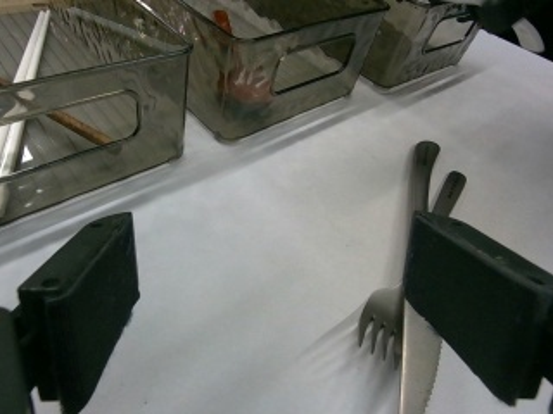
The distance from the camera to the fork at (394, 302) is 8.1 inches.
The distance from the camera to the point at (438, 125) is 13.6 inches.
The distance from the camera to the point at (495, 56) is 19.1 inches.
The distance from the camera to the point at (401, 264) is 9.0 inches.
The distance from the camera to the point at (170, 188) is 8.9 inches.
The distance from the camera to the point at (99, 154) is 7.7 inches.
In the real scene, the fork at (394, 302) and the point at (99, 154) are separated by 7.0 inches, point to point.
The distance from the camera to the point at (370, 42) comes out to 12.0 inches.
